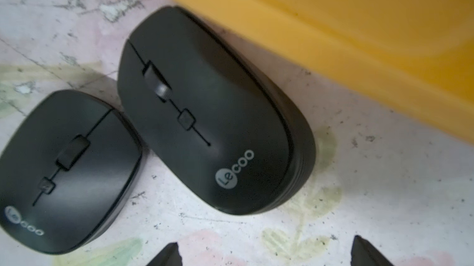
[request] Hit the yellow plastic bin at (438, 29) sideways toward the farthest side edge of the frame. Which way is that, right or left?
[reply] Left
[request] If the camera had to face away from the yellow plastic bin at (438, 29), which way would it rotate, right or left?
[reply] Left
